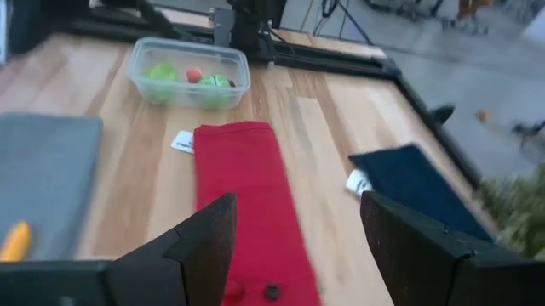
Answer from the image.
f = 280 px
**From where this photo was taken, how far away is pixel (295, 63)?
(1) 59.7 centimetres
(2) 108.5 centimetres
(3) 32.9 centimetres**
(1) 59.7 centimetres

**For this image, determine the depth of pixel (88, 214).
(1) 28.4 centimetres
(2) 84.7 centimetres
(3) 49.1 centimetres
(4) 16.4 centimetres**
(1) 28.4 centimetres

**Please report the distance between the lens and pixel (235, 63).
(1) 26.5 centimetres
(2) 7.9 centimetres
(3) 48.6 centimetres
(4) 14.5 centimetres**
(3) 48.6 centimetres

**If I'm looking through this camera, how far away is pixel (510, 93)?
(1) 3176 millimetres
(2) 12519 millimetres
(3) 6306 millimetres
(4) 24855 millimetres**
(1) 3176 millimetres

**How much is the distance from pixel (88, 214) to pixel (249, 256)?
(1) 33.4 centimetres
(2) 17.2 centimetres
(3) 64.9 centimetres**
(2) 17.2 centimetres

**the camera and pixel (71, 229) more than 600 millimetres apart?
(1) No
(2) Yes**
(1) No

